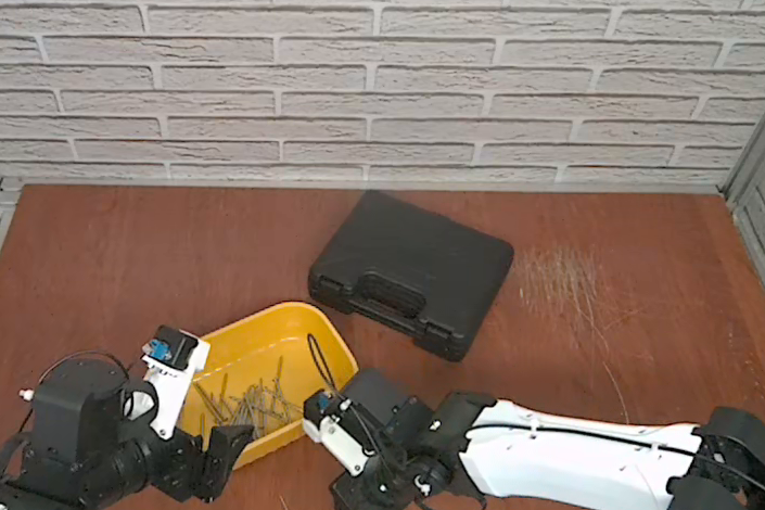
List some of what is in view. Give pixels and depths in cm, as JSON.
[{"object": "black plastic tool case", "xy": [436, 278], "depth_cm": 104.3}]
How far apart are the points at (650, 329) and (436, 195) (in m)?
0.369
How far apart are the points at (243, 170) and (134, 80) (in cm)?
22.4
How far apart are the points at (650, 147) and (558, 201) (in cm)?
16.2
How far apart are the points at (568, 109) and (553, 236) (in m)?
0.188
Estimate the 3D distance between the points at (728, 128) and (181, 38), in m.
0.815
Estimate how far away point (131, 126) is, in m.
1.180
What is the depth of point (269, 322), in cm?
99.6
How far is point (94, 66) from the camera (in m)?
1.103
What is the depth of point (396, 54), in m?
1.085
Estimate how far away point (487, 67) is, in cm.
110.4
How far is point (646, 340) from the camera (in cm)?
106.1
